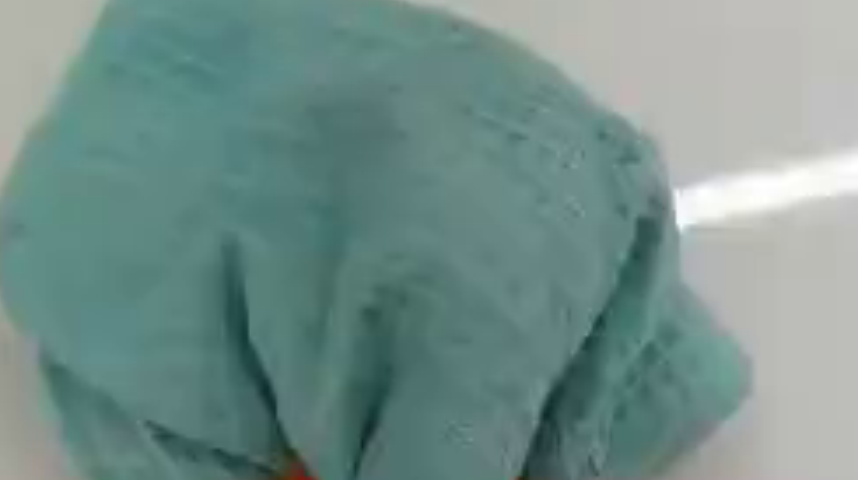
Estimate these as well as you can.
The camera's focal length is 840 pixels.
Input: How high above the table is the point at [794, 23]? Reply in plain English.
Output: Its height is 0.0 centimetres.
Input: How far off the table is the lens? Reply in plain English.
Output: The camera is at 21.2 centimetres.
